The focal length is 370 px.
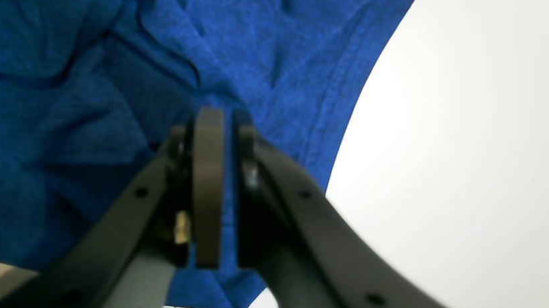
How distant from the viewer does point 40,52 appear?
0.160 metres

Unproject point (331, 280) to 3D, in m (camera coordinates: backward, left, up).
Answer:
(-0.061, -0.009, -0.021)

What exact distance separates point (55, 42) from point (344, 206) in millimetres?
185

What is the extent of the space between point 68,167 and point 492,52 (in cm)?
26.2

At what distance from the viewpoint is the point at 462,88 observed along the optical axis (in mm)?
250

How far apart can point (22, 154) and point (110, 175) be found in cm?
4.4

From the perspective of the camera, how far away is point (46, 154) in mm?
169

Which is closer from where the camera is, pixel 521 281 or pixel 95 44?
pixel 95 44

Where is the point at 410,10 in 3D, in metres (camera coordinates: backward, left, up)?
(-0.227, -0.077, 0.083)

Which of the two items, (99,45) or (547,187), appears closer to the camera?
(99,45)

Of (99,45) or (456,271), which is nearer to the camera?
(99,45)

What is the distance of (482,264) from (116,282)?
293 mm

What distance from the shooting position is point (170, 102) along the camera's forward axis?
0.598ft

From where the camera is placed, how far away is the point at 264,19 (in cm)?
19.6

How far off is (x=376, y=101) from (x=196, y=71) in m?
0.112

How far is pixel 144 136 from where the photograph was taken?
17.9 cm

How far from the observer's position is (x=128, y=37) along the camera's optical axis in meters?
0.169

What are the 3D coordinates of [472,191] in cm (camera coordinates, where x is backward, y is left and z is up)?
(-26.8, -13.2, -2.6)

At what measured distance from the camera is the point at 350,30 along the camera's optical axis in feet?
0.702

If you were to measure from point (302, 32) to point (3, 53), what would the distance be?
0.149m

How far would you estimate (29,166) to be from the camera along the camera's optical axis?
6.61 inches
